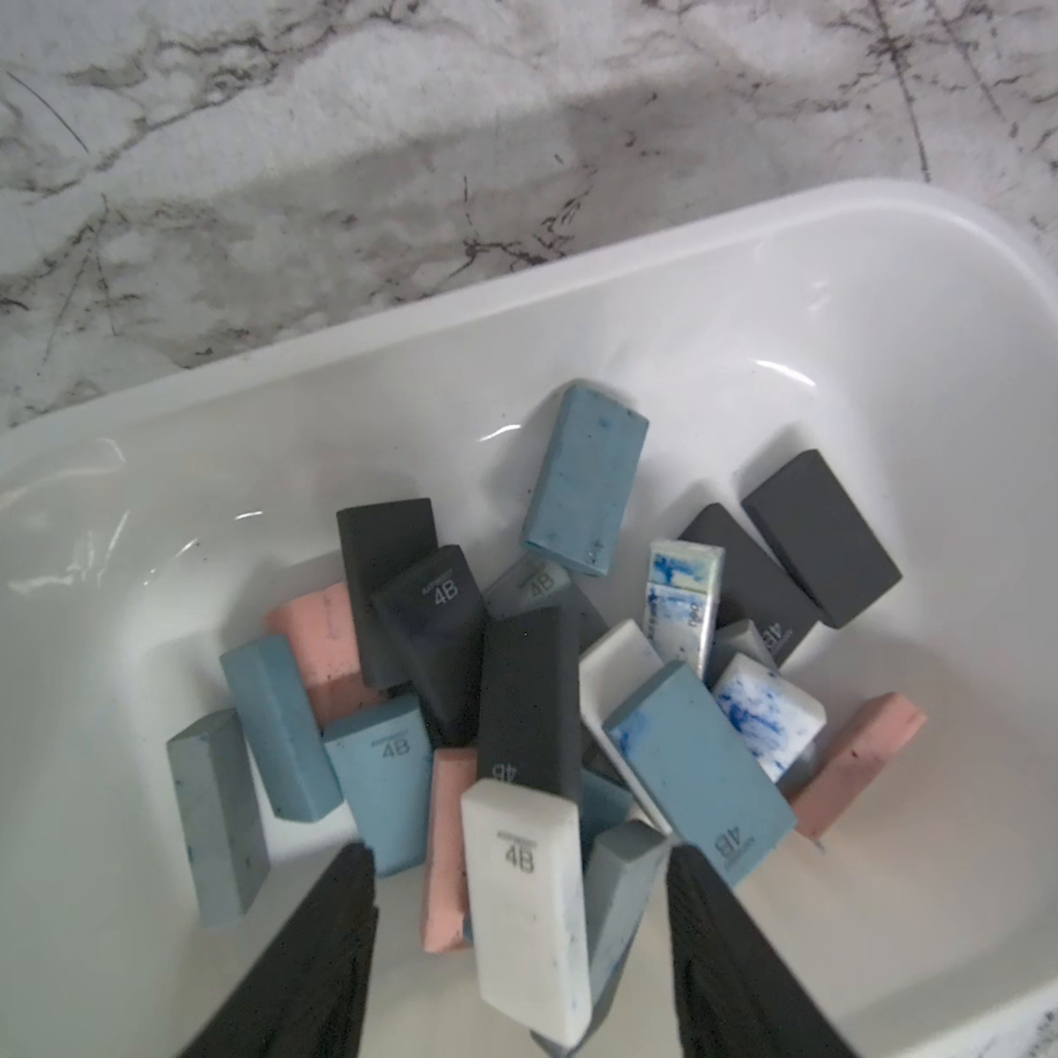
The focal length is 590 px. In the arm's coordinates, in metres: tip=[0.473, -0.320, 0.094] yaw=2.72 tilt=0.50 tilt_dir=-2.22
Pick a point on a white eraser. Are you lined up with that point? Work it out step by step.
White eraser: at (530, 926)
Going straight down, the gripper lands at: (495, 811)
Error right in the picture ≈ 0.007 m
Error up in the picture ≈ -0.020 m
Picture right, in the arm's axes = (cos(yaw), sin(yaw)) = (cos(2.72), sin(2.72)) = (-0.912, 0.409)
Picture up, in the arm's axes = (-sin(yaw), cos(yaw)) = (-0.409, -0.912)
Move = error right × picture right + error up × picture up = 0.007 × (-0.912, 0.409) + (-0.020) × (-0.409, -0.912) = (0.002, 0.021) m
Target = tip + move = (0.473, -0.320) + (0.002, 0.021) = (0.475, -0.299) m
Distance to move = √(0.002² + 0.021²) = 0.021 m
Lined up (within 0.02 m)? 0.021 ≥ 0.02, so no
